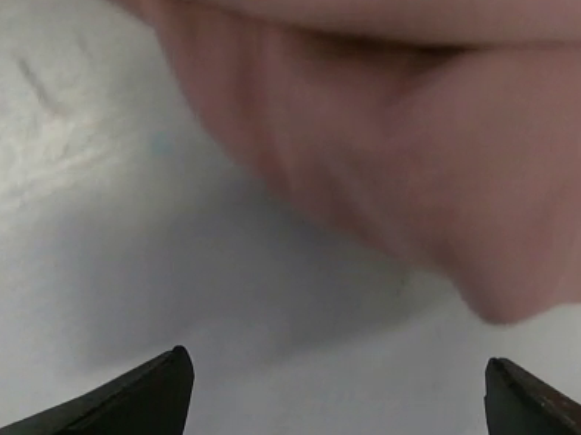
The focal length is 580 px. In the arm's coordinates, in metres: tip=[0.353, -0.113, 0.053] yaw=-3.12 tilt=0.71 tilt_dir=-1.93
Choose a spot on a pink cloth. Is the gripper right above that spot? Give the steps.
Pink cloth: at (510, 112)
Spot straight below the gripper: (302, 324)
Error right in the picture ≈ 0.045 m
Error up in the picture ≈ 0.065 m
Picture right, in the arm's axes = (cos(yaw), sin(yaw)) = (cos(-3.12), sin(-3.12)) = (-1.000, -0.022)
Picture up, in the arm's axes = (-sin(yaw), cos(yaw)) = (0.022, -1.000)
Move = error right × picture right + error up × picture up = 0.045 × (-1.000, -0.022) + 0.065 × (0.022, -1.000) = (-0.044, -0.066) m
Target = tip + move = (0.353, -0.113) + (-0.044, -0.066) = (0.309, -0.179) m
Distance to move = √((-0.044)² + (-0.066)²) = 0.079 m
Lined up (within 0.02 m)? 0.079 ≥ 0.02, so no
